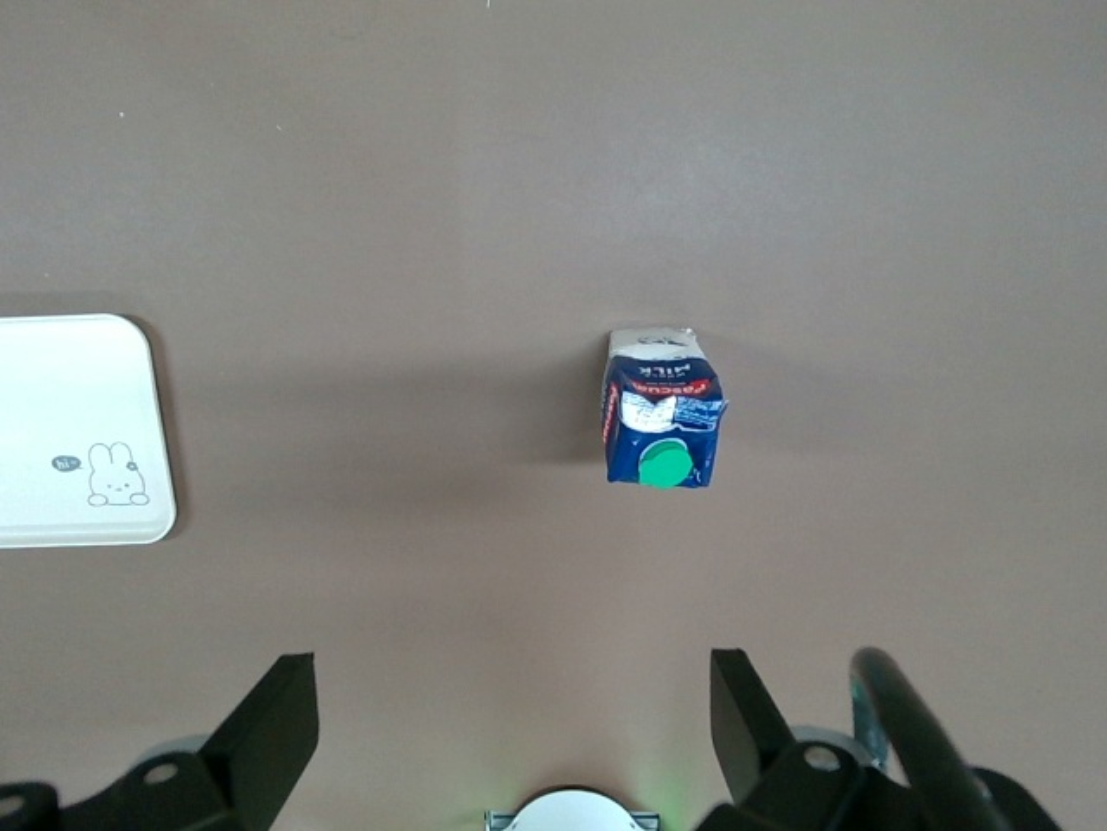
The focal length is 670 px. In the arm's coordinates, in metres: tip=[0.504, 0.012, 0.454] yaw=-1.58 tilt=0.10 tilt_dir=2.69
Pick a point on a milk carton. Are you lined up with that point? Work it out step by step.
Milk carton: at (663, 393)
Where the gripper would land: (562, 380)
Gap right in the image ≈ 0.069 m
Gap up in the image ≈ 0.020 m
Image right, in the arm's axes = (cos(yaw), sin(yaw)) = (cos(-1.58), sin(-1.58)) = (-0.009, -1.000)
Image up, in the arm's axes = (-sin(yaw), cos(yaw)) = (1.000, -0.009)
Move = gap right · image right + gap up · image up = 0.069 · (-0.009, -1.000) + 0.020 · (1.000, -0.009) = (0.019, -0.069) m
Target = tip + move = (0.504, 0.012) + (0.019, -0.069) = (0.523, -0.057) m
Distance to move = √(0.019² + (-0.069)²) = 0.072 m
Lined up (within 0.02 m)? 0.072 ≥ 0.02, so no
